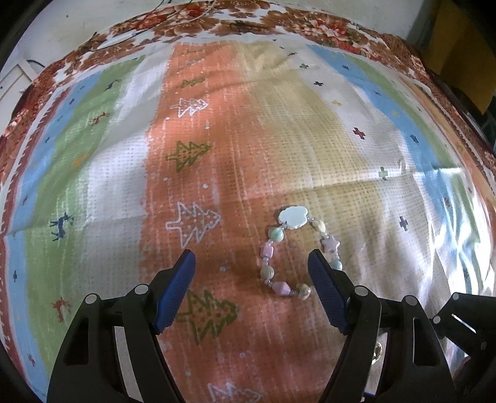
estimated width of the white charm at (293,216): 1 inch
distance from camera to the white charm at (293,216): 6 inches
